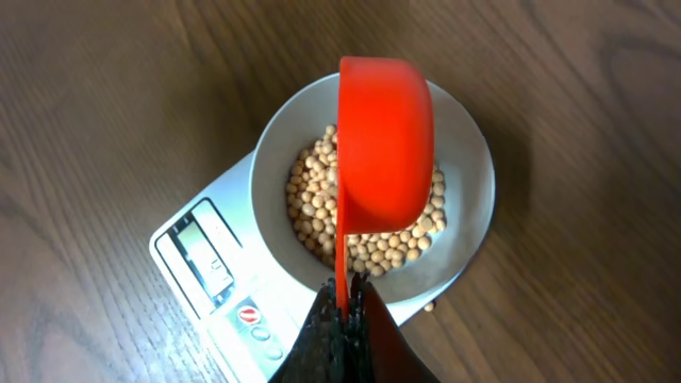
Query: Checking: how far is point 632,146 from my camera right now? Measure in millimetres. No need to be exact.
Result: 237
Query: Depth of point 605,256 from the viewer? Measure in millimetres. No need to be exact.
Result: 227
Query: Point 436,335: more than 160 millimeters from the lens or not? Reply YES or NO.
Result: YES
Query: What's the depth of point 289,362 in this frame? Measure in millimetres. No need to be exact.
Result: 64
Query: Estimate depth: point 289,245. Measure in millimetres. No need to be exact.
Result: 186
